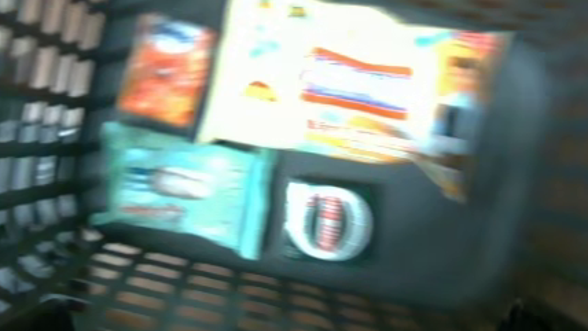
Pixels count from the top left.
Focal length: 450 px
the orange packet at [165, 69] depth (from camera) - 32.4cm.
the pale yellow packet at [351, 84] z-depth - 33.4cm.
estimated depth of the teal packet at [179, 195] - 32.8cm.
